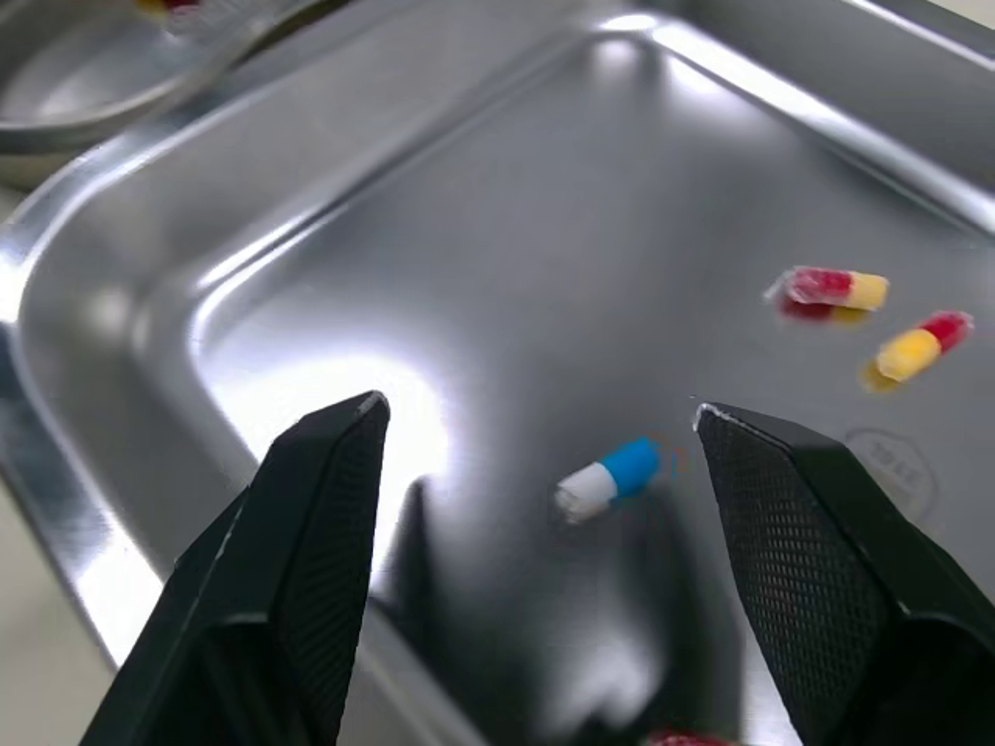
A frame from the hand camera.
1. If this camera image were flipped horizontally twice, which side of the red-yellow capsule located at (913, 350) would the blue-white capsule located at (627, 470) be on: right or left?
Left
2. With left and right reversed by mistake, which of the blue-white capsule located at (627, 470) or the red-yellow capsule located at (913, 350) would be picked as 'the one on the right'?
The blue-white capsule
